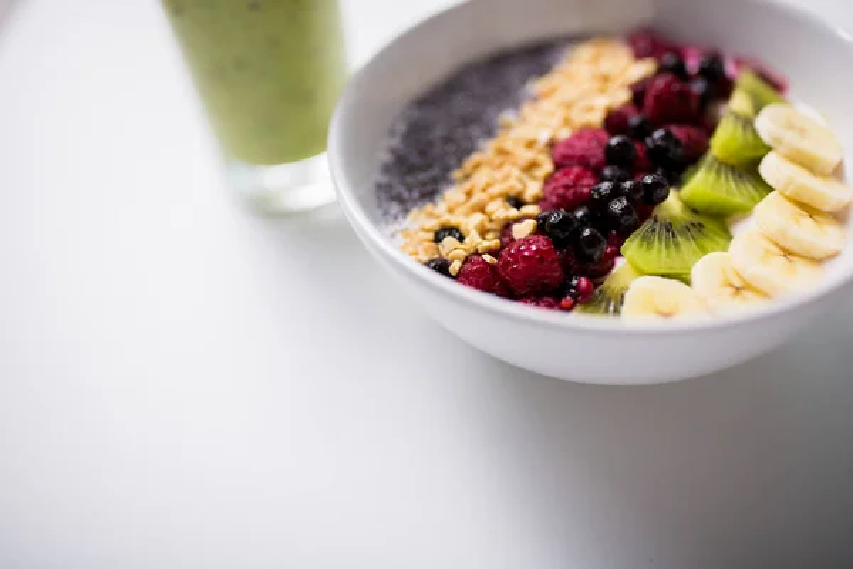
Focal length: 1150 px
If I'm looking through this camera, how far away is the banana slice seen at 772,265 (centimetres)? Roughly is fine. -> 35 centimetres
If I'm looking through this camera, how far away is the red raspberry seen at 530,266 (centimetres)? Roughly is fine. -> 36 centimetres
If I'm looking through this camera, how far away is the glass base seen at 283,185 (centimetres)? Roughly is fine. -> 44 centimetres
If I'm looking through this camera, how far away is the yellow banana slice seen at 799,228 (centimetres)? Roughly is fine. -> 36 centimetres
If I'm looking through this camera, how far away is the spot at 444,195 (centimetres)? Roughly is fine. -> 41 centimetres
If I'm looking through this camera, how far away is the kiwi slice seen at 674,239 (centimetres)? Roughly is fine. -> 37 centimetres
